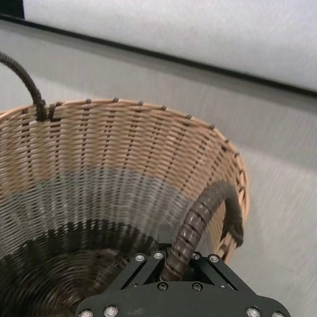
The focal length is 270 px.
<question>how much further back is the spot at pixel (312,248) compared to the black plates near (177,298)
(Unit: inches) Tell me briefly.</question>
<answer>Around 16.3 inches, I think.</answer>
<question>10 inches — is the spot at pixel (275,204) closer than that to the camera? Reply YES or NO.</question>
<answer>NO</answer>
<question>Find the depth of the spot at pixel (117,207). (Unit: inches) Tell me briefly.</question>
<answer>The camera is 19.1 inches from the spot at pixel (117,207).</answer>
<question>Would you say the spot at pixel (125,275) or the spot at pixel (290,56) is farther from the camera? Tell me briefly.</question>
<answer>Looks like the spot at pixel (290,56).</answer>
